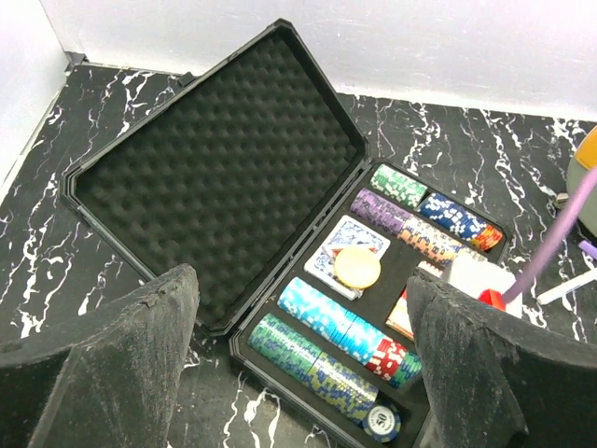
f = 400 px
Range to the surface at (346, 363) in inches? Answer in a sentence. The z-distance from the camera to the surface at (346, 363) is 16.0 inches.
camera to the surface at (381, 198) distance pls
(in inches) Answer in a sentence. Along the camera's viewing axis, the surface at (381, 198) is 19.8 inches out.
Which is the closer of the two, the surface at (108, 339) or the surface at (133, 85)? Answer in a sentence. For the surface at (108, 339) versus the surface at (133, 85), closer to the camera is the surface at (108, 339).
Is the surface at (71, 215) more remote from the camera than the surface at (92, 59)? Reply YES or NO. NO
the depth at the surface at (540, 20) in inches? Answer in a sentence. The distance between the lens and the surface at (540, 20) is 23.4 inches.
